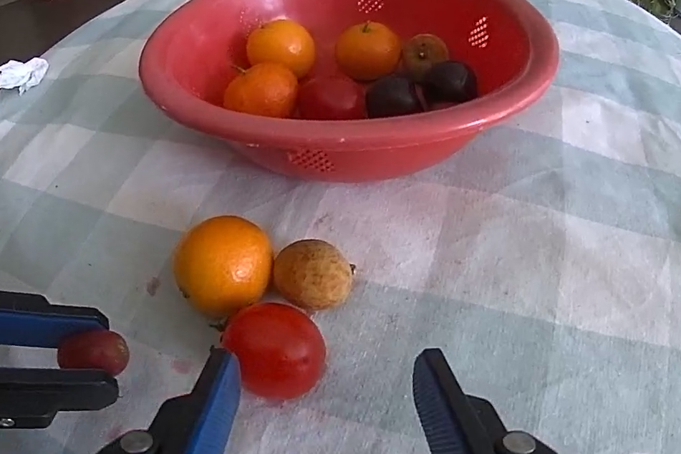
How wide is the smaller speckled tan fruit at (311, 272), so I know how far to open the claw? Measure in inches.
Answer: 1.1
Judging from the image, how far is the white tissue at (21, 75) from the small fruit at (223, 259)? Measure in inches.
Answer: 12.2
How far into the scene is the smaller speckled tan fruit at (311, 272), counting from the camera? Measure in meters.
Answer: 0.149
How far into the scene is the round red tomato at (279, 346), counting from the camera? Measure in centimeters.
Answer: 13.1
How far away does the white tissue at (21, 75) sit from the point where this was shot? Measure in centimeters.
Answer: 29.2
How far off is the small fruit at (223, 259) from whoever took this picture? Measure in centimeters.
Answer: 14.6
